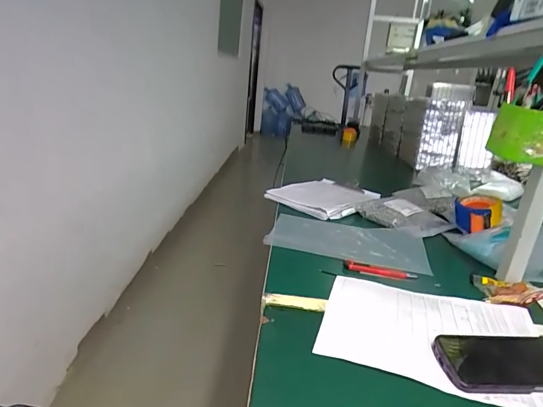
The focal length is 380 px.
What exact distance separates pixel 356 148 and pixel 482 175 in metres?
1.260

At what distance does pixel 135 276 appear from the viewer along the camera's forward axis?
195.2cm

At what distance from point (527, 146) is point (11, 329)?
1616 mm

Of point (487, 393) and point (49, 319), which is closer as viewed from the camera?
point (487, 393)

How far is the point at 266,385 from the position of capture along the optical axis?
42.2 cm

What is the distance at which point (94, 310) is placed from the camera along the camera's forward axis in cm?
157.1

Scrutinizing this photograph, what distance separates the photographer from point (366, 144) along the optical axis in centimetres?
279.5

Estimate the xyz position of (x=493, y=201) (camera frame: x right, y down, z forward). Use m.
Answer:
(0.558, -0.006, 0.943)

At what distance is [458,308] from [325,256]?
0.252m

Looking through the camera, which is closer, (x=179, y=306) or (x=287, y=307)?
(x=287, y=307)

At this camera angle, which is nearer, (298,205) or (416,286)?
(416,286)

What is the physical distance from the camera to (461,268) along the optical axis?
2.522ft

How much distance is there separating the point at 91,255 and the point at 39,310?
0.897 feet

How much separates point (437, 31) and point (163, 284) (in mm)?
1833

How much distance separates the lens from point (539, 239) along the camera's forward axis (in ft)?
2.252

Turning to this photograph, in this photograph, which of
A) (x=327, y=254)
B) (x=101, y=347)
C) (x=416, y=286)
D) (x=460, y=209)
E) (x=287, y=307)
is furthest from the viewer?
(x=101, y=347)

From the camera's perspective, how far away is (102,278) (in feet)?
5.302

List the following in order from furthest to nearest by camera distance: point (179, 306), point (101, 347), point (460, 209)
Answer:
point (179, 306), point (101, 347), point (460, 209)

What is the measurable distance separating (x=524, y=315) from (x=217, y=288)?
1.784 metres

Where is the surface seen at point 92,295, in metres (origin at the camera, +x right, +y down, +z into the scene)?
(-0.747, 0.385, 1.570)

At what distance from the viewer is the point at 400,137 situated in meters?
2.079

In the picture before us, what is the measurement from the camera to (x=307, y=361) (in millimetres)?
466

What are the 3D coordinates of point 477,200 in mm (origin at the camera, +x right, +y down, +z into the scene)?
(531, -8, 967)
